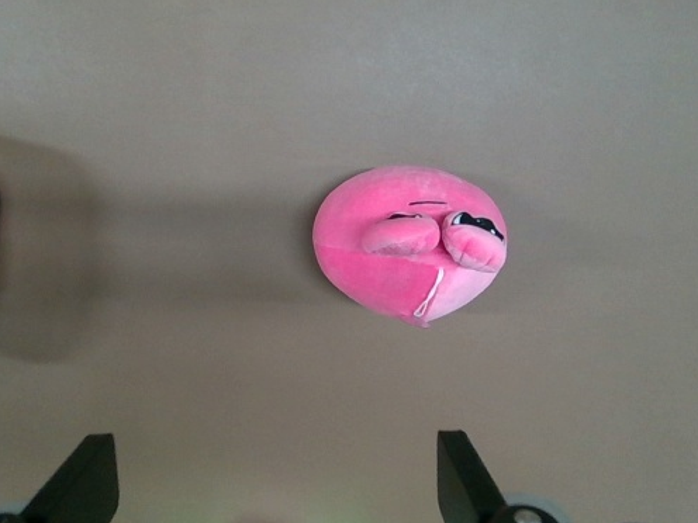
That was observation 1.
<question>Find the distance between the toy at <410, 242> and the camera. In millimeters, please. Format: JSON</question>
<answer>{"answer_mm": 424}</answer>
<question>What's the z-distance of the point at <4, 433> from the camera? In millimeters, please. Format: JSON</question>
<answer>{"answer_mm": 677}</answer>
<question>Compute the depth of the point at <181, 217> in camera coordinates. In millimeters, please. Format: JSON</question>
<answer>{"answer_mm": 609}</answer>
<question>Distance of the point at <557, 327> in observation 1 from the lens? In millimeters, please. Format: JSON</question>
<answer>{"answer_mm": 646}</answer>
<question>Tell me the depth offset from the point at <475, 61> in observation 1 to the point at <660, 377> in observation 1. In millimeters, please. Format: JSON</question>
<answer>{"answer_mm": 91}</answer>
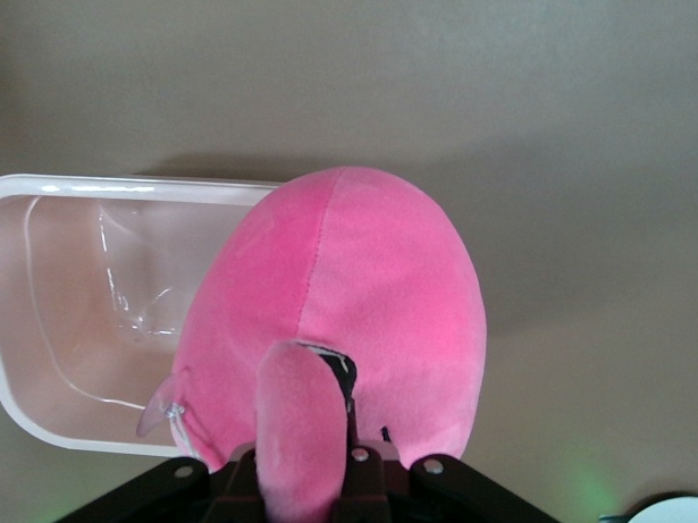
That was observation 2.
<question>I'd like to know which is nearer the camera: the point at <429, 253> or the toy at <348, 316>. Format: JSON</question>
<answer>{"answer": "toy at <348, 316>"}</answer>
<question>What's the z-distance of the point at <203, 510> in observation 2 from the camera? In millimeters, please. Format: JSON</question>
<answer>{"answer_mm": 106}</answer>
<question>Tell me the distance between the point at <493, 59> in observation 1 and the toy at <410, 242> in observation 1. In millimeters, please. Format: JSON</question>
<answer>{"answer_mm": 266}</answer>
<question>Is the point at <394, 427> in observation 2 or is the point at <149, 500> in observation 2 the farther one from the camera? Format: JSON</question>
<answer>{"answer": "point at <394, 427> in observation 2"}</answer>
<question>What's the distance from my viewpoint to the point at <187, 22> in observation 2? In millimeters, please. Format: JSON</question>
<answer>{"answer_mm": 381}</answer>
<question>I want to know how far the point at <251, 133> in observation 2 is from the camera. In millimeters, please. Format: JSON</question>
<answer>{"answer_mm": 413}</answer>
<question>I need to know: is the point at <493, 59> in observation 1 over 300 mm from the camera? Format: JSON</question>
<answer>{"answer": true}</answer>
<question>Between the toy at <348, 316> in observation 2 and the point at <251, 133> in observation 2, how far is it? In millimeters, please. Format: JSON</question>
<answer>{"answer_mm": 305}</answer>
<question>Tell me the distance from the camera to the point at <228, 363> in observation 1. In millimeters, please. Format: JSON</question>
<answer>{"answer_mm": 655}</answer>
